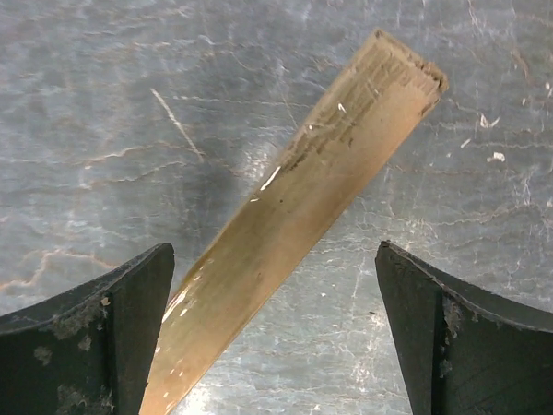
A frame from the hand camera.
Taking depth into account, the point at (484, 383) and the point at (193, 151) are 25 cm apart.
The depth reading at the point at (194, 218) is 29 cm.
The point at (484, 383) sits 7 cm from the camera.
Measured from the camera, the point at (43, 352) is 7 cm away.
